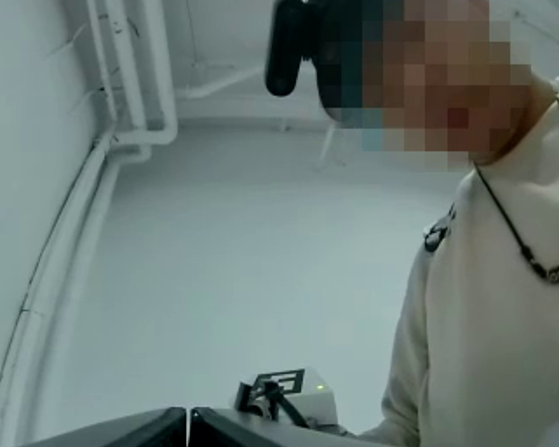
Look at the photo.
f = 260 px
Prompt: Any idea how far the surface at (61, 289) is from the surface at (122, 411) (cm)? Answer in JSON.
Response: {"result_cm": 62.1}

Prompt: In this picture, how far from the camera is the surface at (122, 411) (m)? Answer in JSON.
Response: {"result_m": 0.712}

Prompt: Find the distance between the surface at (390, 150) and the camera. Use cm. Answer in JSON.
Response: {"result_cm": 282.8}

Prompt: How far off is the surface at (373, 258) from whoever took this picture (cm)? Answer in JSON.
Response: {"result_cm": 169.9}

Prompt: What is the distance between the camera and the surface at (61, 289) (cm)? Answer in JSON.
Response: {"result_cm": 87.0}

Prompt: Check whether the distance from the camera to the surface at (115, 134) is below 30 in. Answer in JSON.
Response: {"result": false}

